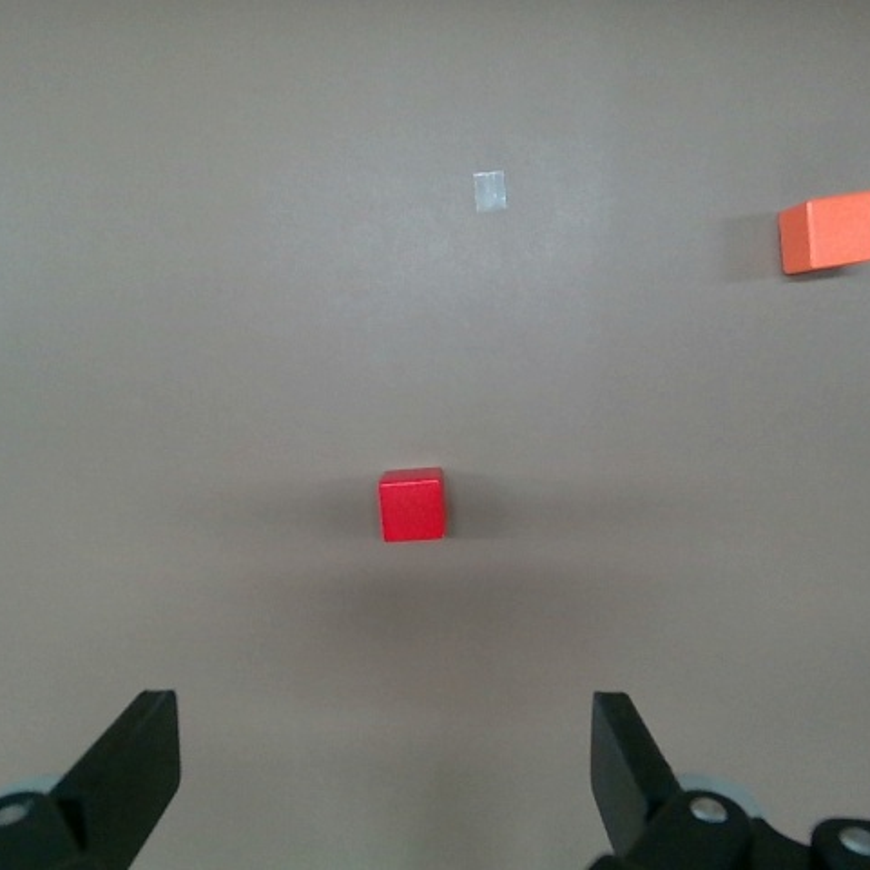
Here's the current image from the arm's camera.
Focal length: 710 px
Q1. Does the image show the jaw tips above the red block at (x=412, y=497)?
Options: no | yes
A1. no

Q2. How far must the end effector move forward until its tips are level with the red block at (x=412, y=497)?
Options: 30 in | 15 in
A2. 15 in

